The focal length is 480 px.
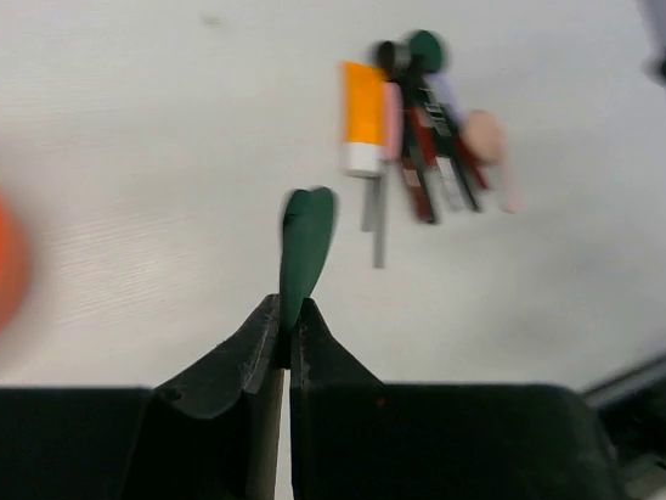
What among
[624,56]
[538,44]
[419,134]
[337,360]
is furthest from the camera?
[624,56]

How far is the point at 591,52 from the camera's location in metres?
0.621

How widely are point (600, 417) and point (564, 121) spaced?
0.337 metres

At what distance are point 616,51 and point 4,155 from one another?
716mm

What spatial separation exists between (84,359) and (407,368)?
0.895ft

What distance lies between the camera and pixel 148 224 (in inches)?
14.73

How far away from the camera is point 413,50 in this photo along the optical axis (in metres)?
0.503

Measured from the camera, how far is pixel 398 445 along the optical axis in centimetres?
3.2

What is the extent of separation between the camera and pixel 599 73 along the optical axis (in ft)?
2.033

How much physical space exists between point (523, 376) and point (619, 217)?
0.807 feet

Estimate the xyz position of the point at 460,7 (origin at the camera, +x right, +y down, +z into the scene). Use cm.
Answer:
(14.5, -27.6, 54.7)

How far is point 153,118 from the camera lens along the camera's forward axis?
0.390 metres

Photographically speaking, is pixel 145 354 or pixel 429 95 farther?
pixel 429 95

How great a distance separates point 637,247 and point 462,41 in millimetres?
324

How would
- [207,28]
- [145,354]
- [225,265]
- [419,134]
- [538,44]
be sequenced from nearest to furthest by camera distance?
[145,354], [225,265], [207,28], [419,134], [538,44]

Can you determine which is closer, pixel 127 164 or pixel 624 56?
pixel 127 164

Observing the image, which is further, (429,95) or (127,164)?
(429,95)

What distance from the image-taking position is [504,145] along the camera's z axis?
1.754 feet

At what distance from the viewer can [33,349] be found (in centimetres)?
32.8

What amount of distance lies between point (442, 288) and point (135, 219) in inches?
11.40

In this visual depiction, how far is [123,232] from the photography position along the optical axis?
36.6cm

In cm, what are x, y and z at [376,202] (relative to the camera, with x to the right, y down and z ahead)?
(4.1, -4.5, 45.8)

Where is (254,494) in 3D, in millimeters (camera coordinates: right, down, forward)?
(-11, 35, 67)
